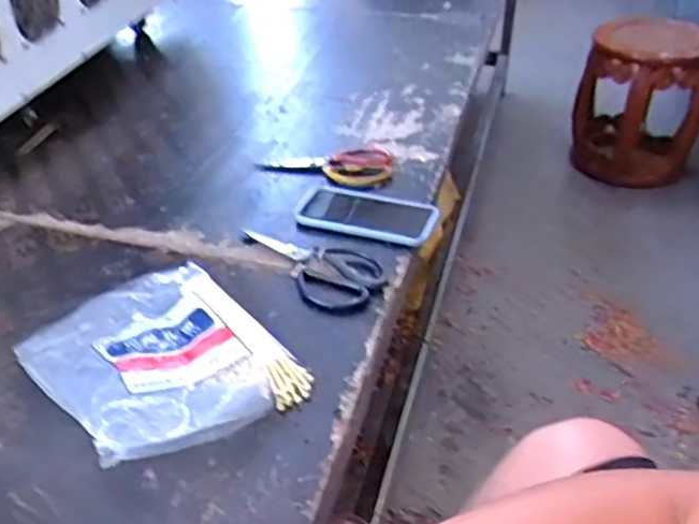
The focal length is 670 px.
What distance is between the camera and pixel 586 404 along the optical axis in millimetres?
1277

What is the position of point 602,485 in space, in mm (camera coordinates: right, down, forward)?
(123, 109, 332)

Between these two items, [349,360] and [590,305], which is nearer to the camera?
[349,360]

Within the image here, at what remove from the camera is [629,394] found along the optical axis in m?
1.297

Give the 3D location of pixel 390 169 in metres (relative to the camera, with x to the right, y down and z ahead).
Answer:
(0.055, -0.126, 0.912)

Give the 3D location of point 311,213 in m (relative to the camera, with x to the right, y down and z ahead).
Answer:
(-0.050, -0.064, 0.885)

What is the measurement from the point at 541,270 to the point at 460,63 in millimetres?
592

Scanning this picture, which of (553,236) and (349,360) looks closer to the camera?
(349,360)

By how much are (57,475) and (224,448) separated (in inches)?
5.43

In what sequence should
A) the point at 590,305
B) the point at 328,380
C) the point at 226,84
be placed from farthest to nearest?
the point at 590,305 → the point at 226,84 → the point at 328,380

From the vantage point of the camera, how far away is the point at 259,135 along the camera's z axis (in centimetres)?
104.5

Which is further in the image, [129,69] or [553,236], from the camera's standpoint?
[553,236]

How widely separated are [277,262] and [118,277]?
0.177m

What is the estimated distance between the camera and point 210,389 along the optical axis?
1.921 feet

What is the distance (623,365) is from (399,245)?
0.780 m

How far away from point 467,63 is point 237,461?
872 mm

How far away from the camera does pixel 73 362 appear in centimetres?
62.7

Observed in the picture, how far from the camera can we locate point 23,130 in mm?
1062

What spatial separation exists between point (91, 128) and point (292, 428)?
27.20 inches

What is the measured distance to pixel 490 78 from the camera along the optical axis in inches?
80.41

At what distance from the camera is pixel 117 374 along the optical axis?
572 mm

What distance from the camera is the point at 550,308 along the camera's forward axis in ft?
4.809

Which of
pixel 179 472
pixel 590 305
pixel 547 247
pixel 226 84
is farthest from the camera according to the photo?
pixel 547 247
